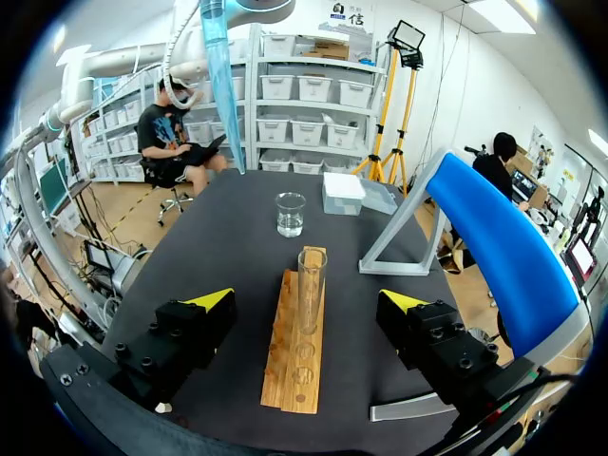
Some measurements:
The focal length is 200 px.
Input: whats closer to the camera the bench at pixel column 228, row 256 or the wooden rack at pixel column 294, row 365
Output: Should be the wooden rack.
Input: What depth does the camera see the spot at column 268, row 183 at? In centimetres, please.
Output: Estimated at 65.5 centimetres.
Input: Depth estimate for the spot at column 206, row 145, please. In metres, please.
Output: Roughly 1.758 metres.
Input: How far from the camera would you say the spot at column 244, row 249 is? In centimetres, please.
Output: Approximately 41.4 centimetres.
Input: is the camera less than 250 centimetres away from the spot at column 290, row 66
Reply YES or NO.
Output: YES
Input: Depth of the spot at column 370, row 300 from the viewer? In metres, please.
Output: Its depth is about 0.333 metres.
